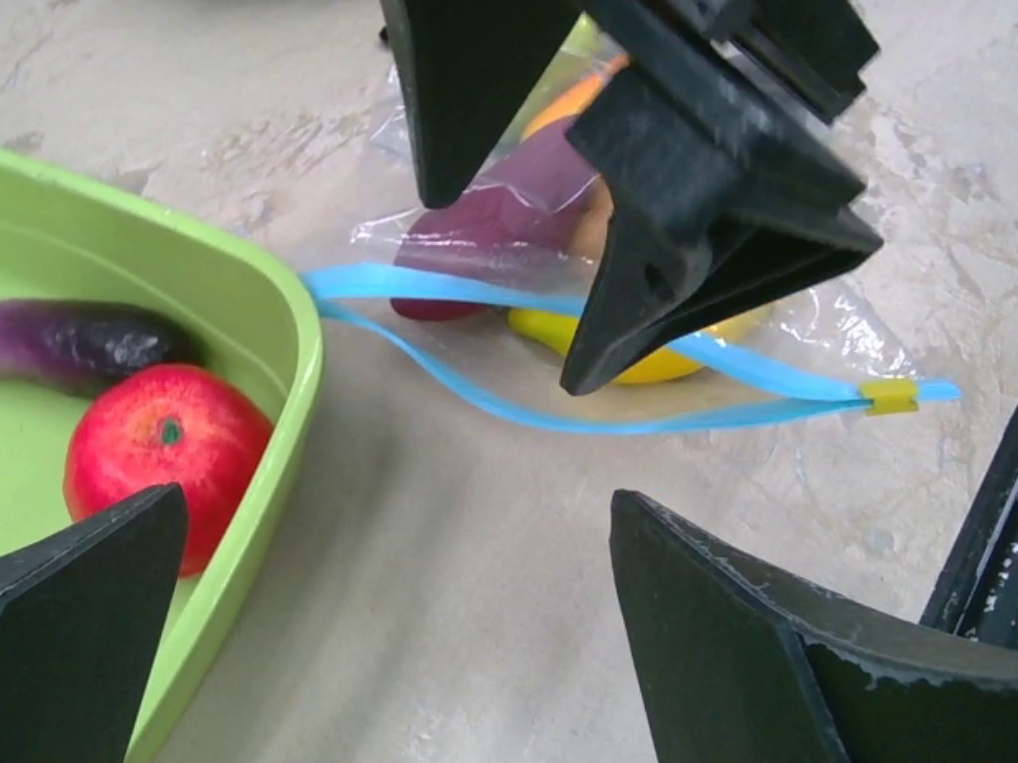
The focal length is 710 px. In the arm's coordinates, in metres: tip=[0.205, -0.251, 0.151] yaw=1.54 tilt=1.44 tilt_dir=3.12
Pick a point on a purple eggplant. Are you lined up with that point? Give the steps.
Purple eggplant: at (64, 342)
Going straight down, the gripper lands at: (437, 663)
Error right in the picture: about -0.154 m
Error up in the picture: about 0.118 m
Picture right, in the arm's axes = (cos(yaw), sin(yaw)) = (cos(1.54), sin(1.54)) = (0.031, 1.000)
Picture up, in the arm's axes = (-sin(yaw), cos(yaw)) = (-1.000, 0.031)
Move = error right * picture right + error up * picture up = -0.154 * (0.031, 1.000) + 0.118 * (-1.000, 0.031) = (-0.123, -0.150) m
New position = tip + move = (0.205, -0.251) + (-0.123, -0.150) = (0.082, -0.401) m
Length of the move = sqrt((-0.123)^2 + (-0.150)^2) = 0.194 m
Lined up (within 0.02 m)? 0.194 >= 0.02, so no
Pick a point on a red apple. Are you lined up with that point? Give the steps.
Red apple: at (171, 428)
Going straight down, the gripper lands at: (437, 663)
Error right in the picture: about -0.084 m
Error up in the picture: about 0.058 m
Picture right, in the arm's axes = (cos(yaw), sin(yaw)) = (cos(1.54), sin(1.54)) = (0.031, 1.000)
Picture up, in the arm's axes = (-sin(yaw), cos(yaw)) = (-1.000, 0.031)
Move = error right * picture right + error up * picture up = -0.084 * (0.031, 1.000) + 0.058 * (-1.000, 0.031) = (-0.061, -0.082) m
New position = tip + move = (0.205, -0.251) + (-0.061, -0.082) = (0.144, -0.333) m
Length of the move = sqrt((-0.061)^2 + (-0.082)^2) = 0.102 m
Lined up (within 0.02 m)? 0.102 >= 0.02, so no
